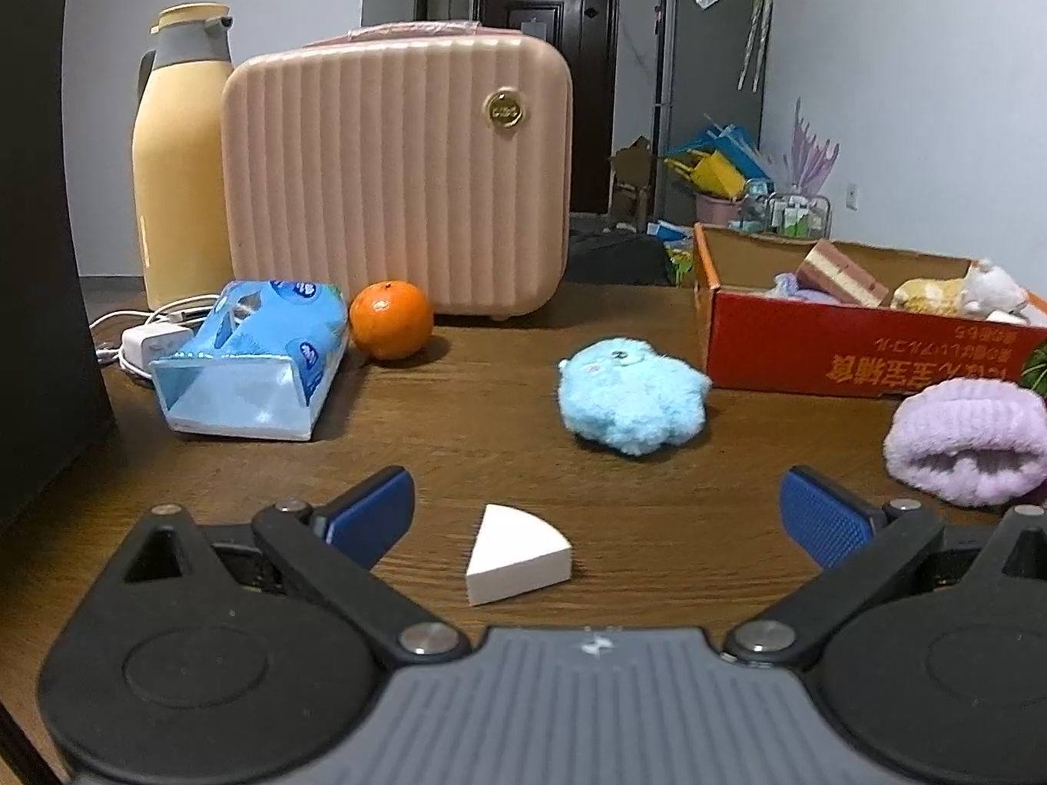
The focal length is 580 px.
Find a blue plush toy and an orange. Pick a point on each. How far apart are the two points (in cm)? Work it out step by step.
Blue plush toy: at (634, 394), depth ~ 31.2 cm
Orange: at (392, 319), depth ~ 38.6 cm
Offset in the image plane ~ 17.0 cm
Depth offset = 38.6 - 31.2 = 7.4 cm
Straight-line distance = sqrt(offset in the image plane**2 + depth offset**2) = sqrt(17.0**2 + 7.4**2) = 18.5 cm
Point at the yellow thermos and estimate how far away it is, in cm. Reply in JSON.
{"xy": [179, 155], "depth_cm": 40.9}
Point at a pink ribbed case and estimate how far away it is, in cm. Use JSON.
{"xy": [395, 178], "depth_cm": 41.8}
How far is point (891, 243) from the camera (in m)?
1.523
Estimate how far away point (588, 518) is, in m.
0.262
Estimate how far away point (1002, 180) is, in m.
0.994
